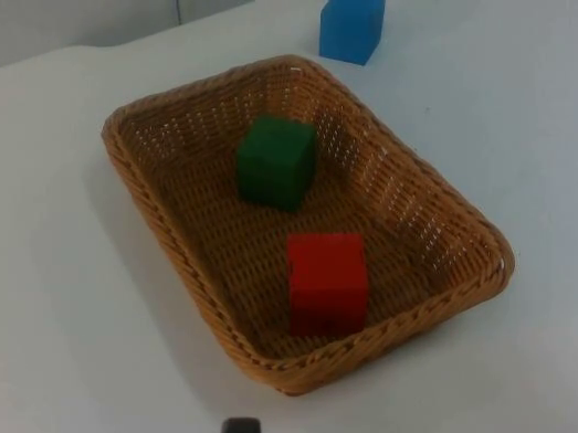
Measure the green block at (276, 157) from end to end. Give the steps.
Real span ≈ 6.7 cm
Edges: (265, 205), (286, 120)
Span in the image = √((286 − 265)² + (205 − 120)²) = 88 px
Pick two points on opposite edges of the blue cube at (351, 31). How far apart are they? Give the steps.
Real span ≈ 6.1 cm
Edges: (321, 29), (381, 33)
Span in the image = √((381 − 321)² + (33 − 29)²) = 60 px
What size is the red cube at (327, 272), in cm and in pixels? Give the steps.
Real span ≈ 6.7 cm
Edges: (327, 234), (327, 335)
Span in the image = 335 − 234 = 101 px
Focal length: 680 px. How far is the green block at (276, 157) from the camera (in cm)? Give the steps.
Depth = focal length × real span ÷ span in the image = 680 × 6.7 ÷ 88 = 51.8 cm
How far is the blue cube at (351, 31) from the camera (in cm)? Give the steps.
Depth = focal length × real span ÷ span in the image = 680 × 6.1 ÷ 60 = 69.1 cm
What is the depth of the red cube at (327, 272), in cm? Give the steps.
Depth = focal length × real span ÷ span in the image = 680 × 6.7 ÷ 101 = 45.1 cm
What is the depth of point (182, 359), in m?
0.465
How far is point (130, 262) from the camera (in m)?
0.526
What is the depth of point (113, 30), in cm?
73.9
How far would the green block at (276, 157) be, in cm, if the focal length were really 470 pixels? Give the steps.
Depth = focal length × real span ÷ span in the image = 470 × 6.7 ÷ 88 = 35.8 cm
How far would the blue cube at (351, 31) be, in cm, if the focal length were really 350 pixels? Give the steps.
Depth = focal length × real span ÷ span in the image = 350 × 6.1 ÷ 60 = 35.6 cm
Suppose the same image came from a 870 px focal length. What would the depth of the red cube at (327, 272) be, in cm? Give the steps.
Depth = focal length × real span ÷ span in the image = 870 × 6.7 ÷ 101 = 57.7 cm
